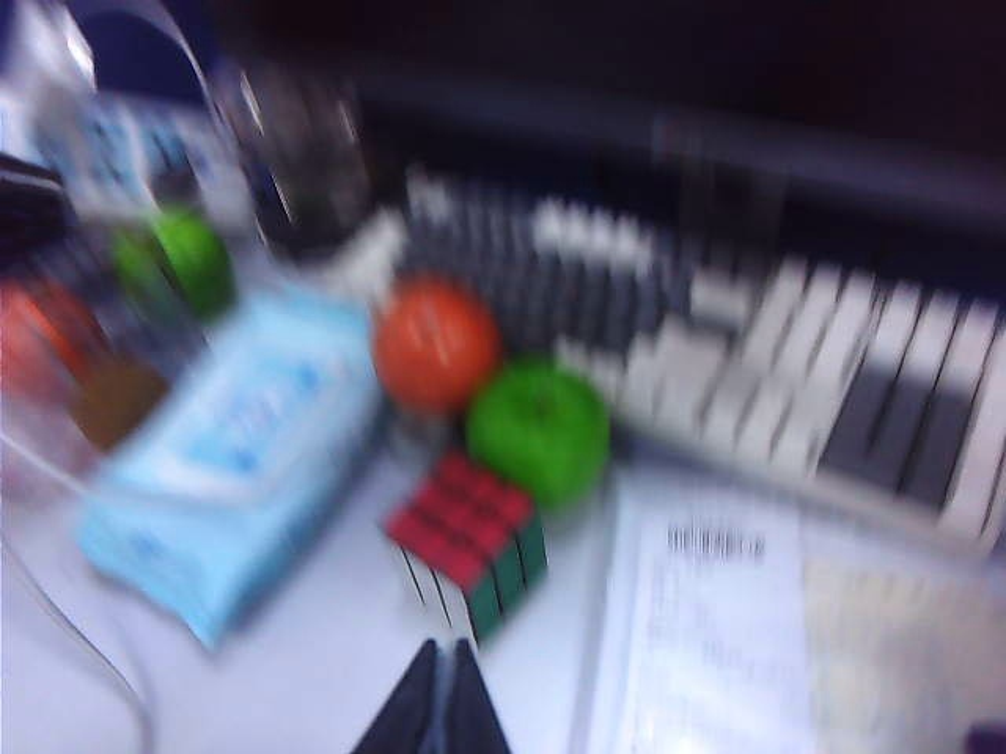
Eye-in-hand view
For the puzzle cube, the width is 7.6 centimetres.
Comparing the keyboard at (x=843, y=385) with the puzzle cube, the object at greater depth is the keyboard.
